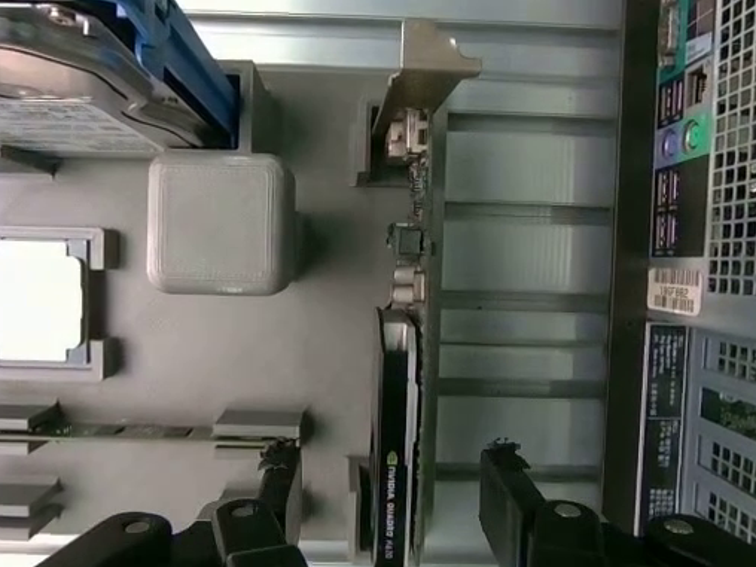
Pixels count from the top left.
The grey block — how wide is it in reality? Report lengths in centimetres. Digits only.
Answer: 2.9
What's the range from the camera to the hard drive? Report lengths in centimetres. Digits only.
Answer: 14.1
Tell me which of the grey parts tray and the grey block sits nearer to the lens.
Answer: grey block
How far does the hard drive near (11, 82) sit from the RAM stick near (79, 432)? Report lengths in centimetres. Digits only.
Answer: 15.2
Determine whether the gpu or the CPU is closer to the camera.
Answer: gpu
